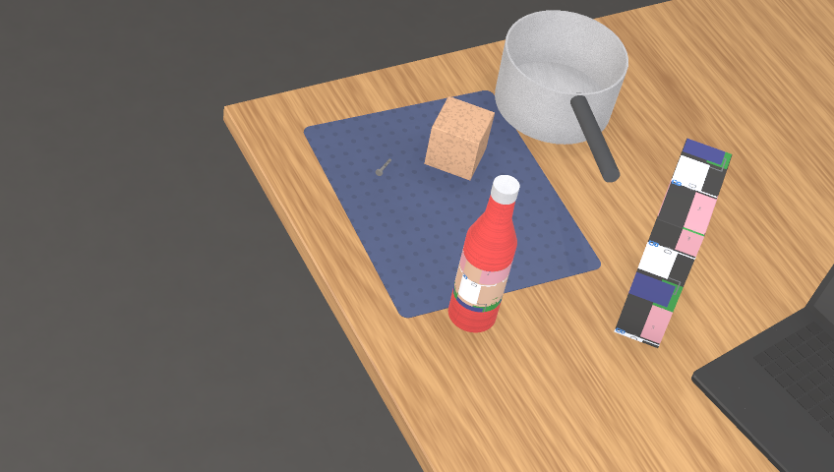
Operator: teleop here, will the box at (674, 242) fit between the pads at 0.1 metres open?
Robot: Yes
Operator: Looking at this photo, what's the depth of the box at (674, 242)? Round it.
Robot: 1.8 metres
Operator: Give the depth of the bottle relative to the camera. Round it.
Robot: 1.8 metres
